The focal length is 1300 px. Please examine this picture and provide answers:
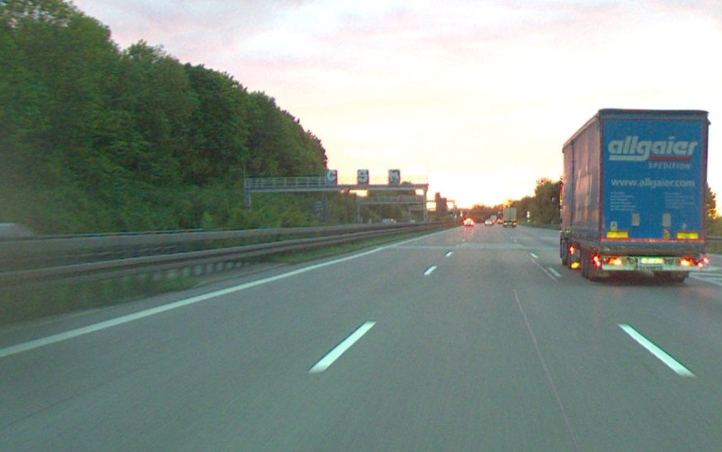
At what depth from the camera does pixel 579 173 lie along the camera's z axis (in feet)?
122

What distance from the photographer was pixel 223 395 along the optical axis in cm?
1142

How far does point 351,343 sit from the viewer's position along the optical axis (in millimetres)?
16104

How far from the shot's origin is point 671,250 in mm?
31869

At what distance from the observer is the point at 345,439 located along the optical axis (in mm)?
9106

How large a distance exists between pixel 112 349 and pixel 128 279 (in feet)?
45.1

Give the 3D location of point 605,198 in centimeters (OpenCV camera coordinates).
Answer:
(550, -59, 2897)

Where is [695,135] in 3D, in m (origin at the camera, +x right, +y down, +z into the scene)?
(7.59, -1.98, 29.01)

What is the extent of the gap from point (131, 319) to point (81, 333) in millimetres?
2583

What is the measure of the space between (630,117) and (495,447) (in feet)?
70.5

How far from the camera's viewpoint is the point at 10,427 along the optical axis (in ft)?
32.1

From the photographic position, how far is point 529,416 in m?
9.97

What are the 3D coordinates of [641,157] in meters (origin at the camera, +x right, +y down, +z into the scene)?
(6.40, -1.48, 29.20)

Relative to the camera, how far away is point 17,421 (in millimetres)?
10121

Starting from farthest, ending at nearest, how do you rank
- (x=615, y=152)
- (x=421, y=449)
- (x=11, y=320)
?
(x=615, y=152) → (x=11, y=320) → (x=421, y=449)

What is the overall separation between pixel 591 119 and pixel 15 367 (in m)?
22.1

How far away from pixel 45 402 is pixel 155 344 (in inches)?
196

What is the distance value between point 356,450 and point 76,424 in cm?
235

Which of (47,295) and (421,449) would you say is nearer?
(421,449)

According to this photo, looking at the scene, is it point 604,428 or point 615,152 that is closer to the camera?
point 604,428

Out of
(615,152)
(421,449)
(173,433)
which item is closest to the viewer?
(421,449)

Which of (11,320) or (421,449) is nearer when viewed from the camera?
(421,449)

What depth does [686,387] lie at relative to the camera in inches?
455
